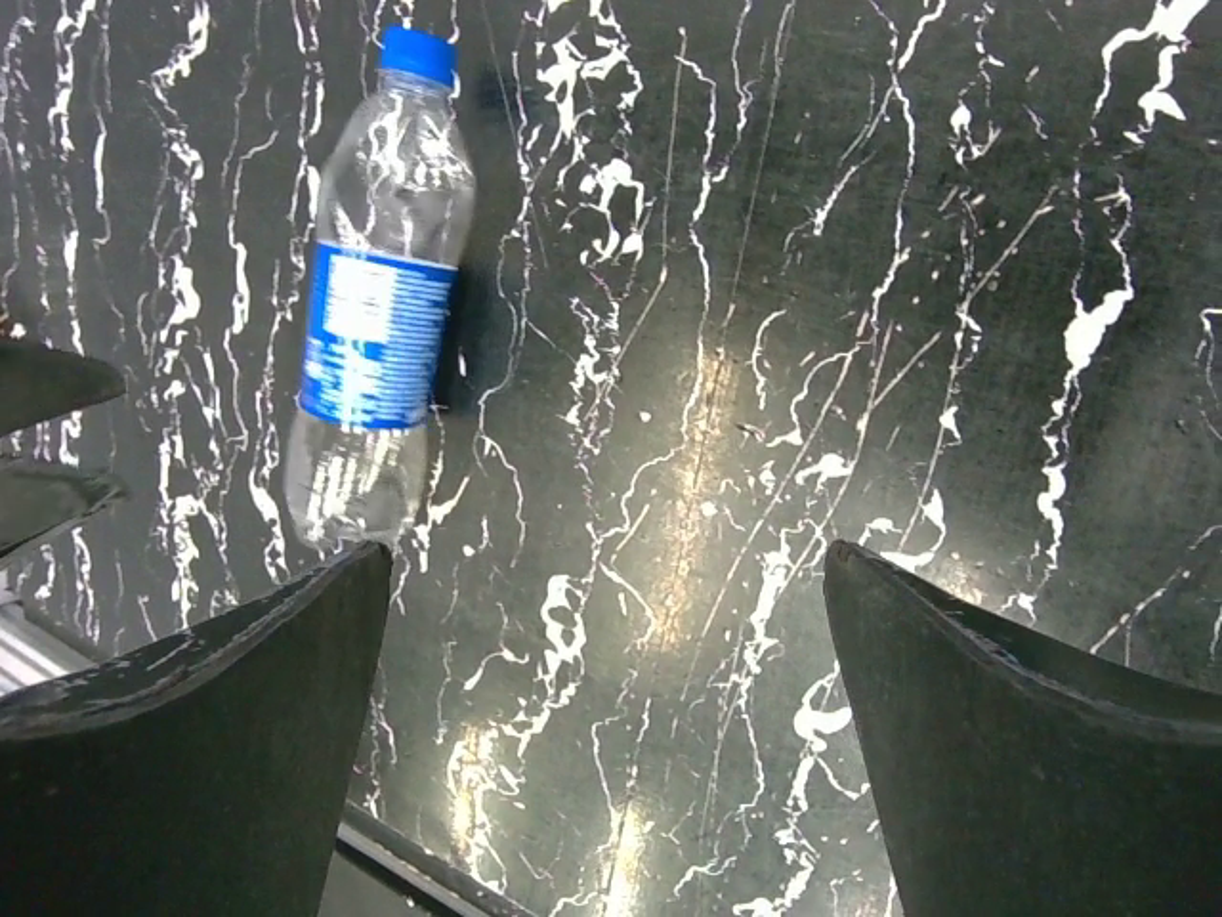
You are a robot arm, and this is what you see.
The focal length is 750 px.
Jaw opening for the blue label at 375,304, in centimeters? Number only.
5.8
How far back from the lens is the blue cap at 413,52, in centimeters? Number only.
31.2
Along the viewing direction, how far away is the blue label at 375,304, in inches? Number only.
12.6
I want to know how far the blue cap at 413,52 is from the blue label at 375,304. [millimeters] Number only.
107
